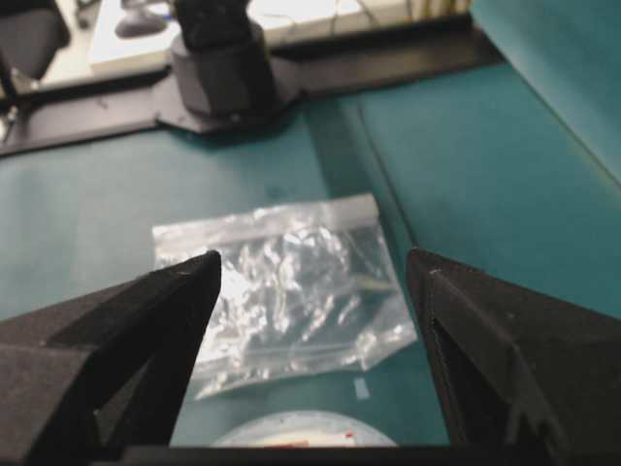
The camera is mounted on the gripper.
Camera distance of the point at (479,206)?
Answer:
Approximately 24.0 inches
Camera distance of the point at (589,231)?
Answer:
Approximately 22.3 inches
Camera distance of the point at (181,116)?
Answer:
Approximately 30.5 inches
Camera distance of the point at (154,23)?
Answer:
Approximately 46.1 inches
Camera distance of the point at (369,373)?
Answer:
Approximately 18.9 inches
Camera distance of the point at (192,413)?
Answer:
Approximately 18.7 inches
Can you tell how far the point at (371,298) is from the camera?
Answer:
Approximately 21.1 inches
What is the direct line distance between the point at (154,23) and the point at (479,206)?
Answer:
Approximately 31.8 inches
